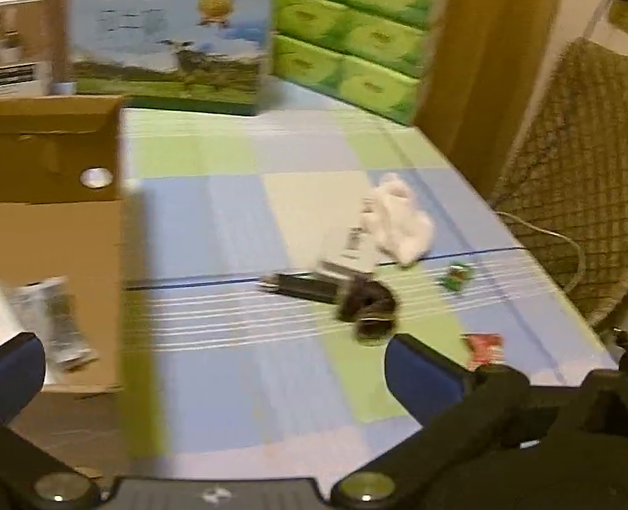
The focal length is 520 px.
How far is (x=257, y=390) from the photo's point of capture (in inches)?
16.00

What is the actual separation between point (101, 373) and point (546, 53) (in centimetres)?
112.6

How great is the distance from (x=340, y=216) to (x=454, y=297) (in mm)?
164

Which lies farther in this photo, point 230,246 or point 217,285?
point 230,246

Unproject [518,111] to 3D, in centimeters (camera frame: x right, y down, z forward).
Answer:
(50.2, -32.7, 114.6)

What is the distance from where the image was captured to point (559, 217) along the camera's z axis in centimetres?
101.4

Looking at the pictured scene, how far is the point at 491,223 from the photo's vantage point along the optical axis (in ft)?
2.158

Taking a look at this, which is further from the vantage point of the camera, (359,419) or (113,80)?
(113,80)

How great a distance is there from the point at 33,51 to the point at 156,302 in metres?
0.388

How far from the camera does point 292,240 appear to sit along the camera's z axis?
1.825 ft

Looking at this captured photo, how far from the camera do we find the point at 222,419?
37.8 centimetres

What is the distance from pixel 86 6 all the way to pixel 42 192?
11.18 inches

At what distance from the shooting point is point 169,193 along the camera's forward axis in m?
0.575

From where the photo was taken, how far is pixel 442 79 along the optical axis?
99.3 centimetres

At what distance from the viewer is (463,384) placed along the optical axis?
0.335 ft

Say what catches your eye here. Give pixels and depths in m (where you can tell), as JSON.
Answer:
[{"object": "padded chair", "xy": [607, 180], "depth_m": 0.897}, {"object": "checked tablecloth", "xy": [231, 382], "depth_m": 0.406}, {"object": "green candy", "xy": [457, 276], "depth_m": 0.552}, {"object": "small white box", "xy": [346, 253], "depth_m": 0.512}, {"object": "clear packet", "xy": [60, 320]}, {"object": "blue carry carton", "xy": [171, 37], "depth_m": 0.645}]

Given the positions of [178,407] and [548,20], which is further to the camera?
[548,20]

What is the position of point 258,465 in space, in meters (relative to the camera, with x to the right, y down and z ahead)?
(-0.035, 0.153, 0.355)
